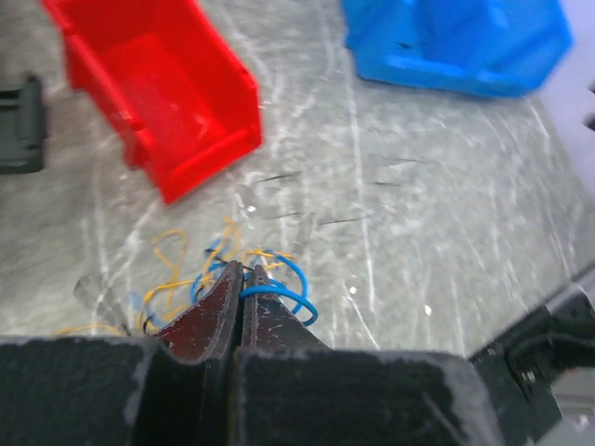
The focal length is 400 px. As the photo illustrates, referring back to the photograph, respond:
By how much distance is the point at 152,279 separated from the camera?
35.0 cm

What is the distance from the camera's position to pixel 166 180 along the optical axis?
331 millimetres

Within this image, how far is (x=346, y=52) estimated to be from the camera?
534 mm

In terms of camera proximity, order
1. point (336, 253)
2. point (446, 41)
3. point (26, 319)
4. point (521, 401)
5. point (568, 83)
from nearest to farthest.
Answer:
1. point (26, 319)
2. point (336, 253)
3. point (521, 401)
4. point (446, 41)
5. point (568, 83)

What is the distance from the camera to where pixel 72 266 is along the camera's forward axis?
32.2 centimetres

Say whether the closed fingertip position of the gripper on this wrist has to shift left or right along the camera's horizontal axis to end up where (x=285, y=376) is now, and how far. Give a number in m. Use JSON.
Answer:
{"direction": "right", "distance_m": 0.017}

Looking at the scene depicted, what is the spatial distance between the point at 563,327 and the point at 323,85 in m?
0.440

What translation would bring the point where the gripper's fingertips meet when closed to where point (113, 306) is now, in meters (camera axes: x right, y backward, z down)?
(-0.139, -0.182, 0.053)

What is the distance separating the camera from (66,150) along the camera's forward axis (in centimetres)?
34.3

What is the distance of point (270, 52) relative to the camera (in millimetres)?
476

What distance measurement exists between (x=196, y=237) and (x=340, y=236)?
164 mm

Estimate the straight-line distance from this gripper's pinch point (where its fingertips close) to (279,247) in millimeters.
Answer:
269

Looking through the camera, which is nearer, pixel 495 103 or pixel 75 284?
pixel 75 284

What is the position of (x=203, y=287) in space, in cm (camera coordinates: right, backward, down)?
(-8.9, -36.9, 6.0)

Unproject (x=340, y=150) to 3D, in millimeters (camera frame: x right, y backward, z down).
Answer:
(51, -487, -86)

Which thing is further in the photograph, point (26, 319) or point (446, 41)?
point (446, 41)

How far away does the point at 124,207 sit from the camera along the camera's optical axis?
35.4 centimetres

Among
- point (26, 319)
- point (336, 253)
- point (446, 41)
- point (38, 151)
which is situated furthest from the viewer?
point (446, 41)

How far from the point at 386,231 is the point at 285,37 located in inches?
10.50

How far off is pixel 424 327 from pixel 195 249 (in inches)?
11.09

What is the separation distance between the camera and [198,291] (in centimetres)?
36.6

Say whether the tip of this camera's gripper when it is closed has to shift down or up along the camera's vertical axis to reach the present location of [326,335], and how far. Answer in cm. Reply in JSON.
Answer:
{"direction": "down", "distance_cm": 9.8}

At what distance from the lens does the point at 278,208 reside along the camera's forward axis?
0.428 meters

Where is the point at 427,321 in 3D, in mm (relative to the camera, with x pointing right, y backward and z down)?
(151, -482, 115)

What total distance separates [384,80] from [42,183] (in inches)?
15.99

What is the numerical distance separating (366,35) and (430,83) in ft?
0.367

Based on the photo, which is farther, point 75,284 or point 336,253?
point 336,253
